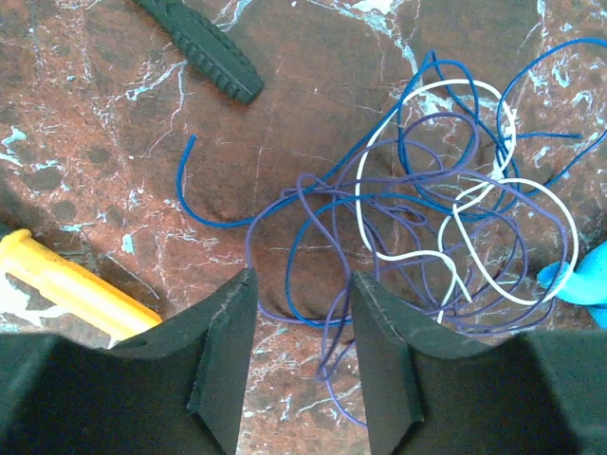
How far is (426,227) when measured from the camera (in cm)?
21.6

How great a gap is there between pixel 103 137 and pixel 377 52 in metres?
0.145

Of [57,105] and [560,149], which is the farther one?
[560,149]

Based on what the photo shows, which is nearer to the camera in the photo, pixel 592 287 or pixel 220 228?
pixel 220 228

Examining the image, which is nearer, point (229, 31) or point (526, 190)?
point (229, 31)

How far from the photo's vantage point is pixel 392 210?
20.9cm

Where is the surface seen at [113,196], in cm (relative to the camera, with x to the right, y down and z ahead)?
(-8.8, -1.5, 17.0)

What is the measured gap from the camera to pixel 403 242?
21.2 centimetres

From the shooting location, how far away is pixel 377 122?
203mm

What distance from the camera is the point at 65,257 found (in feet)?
0.543

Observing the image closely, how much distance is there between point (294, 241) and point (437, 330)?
0.120m

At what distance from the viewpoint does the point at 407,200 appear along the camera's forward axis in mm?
211

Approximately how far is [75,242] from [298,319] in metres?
0.113

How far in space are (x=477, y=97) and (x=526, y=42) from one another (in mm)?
61

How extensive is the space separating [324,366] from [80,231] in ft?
0.458

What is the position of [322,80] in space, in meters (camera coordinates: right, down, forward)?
(0.009, -0.078, 0.193)

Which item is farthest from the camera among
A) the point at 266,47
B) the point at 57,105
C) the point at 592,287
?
the point at 592,287

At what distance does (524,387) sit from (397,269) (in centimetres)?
18.0

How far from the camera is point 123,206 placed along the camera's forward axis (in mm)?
171

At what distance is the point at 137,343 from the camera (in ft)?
0.236

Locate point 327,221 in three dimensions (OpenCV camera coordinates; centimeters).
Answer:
(1.2, -0.5, 19.9)

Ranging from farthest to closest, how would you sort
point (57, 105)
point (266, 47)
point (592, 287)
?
point (592, 287) → point (266, 47) → point (57, 105)

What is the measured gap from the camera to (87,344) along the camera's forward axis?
0.560ft
